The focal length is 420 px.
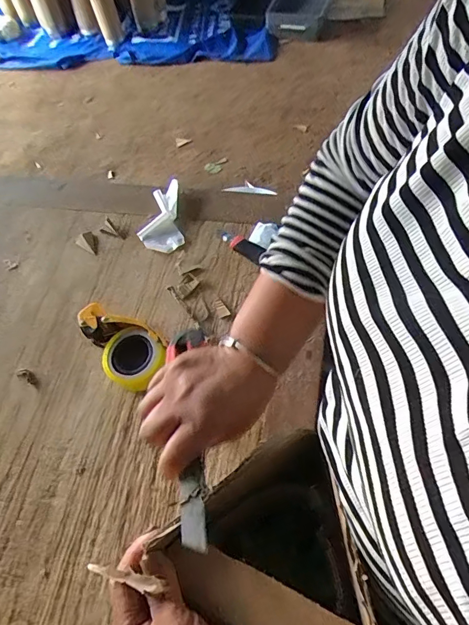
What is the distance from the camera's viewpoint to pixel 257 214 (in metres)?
0.876

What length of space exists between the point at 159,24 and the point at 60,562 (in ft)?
7.551

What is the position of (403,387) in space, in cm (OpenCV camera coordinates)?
(7.5, 3.4, 18.6)

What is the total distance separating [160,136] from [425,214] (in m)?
1.913

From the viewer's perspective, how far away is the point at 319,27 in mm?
2007

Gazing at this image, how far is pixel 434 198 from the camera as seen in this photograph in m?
0.190

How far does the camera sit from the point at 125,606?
11.65 inches

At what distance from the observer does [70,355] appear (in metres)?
0.758

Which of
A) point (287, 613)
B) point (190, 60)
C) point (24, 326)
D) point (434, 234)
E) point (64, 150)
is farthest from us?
point (190, 60)

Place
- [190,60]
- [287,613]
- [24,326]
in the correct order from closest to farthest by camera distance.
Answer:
[287,613] < [24,326] < [190,60]

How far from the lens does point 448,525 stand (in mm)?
149

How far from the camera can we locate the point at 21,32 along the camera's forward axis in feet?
6.372

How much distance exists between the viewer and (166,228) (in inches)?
33.98

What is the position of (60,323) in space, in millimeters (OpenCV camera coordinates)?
(-333, 22, 794)

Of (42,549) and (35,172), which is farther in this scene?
(35,172)

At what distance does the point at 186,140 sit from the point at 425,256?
1911 millimetres

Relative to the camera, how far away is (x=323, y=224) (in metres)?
0.364

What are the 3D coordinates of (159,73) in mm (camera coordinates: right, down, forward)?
(-359, -1141, 1985)

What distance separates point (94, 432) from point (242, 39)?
6.756 ft

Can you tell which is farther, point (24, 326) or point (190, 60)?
point (190, 60)

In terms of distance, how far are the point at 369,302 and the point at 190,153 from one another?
72.37 inches

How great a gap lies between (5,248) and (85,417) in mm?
409

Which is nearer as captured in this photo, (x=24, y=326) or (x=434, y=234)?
(x=434, y=234)
